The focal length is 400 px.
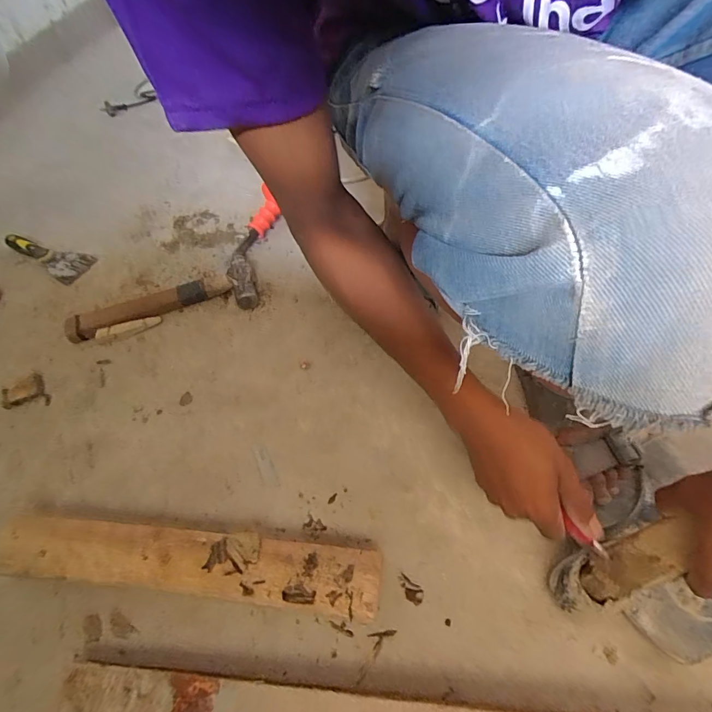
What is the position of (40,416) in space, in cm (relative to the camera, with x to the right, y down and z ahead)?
(-44.1, 8.4, 55.6)

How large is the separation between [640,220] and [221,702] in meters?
0.454

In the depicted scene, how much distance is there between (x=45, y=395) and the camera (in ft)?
1.906

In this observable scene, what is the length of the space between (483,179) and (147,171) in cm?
93.5

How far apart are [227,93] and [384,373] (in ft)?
1.234

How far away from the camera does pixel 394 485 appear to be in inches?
18.64

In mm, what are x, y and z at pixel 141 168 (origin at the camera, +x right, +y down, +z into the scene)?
(-476, -415, 885)

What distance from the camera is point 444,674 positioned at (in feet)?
1.213

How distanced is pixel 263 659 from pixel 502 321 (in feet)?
1.331

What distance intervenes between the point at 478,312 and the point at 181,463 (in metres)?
0.447

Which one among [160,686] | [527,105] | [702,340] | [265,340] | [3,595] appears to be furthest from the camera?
[265,340]

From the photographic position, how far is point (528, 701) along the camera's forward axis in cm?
35.6

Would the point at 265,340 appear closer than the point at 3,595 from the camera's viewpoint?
No

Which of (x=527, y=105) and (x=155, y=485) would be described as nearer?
(x=527, y=105)

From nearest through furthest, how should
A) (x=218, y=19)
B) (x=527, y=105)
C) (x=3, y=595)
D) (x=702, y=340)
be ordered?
(x=702, y=340), (x=527, y=105), (x=218, y=19), (x=3, y=595)

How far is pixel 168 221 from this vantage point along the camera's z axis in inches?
30.89

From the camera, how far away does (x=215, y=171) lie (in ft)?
2.856

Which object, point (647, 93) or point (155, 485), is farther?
point (155, 485)

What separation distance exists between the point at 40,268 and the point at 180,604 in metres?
0.787

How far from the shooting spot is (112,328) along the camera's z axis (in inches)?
24.27

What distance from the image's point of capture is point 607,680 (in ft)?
1.165

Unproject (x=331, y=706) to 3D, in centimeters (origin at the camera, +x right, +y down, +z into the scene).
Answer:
(-2.0, 29.5, 33.5)

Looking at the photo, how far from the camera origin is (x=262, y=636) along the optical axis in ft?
1.314
